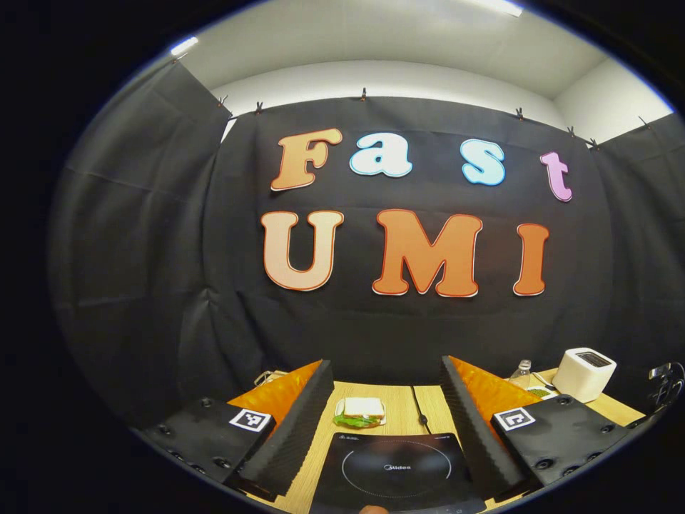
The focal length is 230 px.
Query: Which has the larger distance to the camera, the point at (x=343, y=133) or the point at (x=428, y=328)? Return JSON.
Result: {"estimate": "point at (x=343, y=133)"}
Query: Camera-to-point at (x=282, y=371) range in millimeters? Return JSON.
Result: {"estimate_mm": 855}
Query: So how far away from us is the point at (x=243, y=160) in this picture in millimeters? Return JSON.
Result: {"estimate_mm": 894}
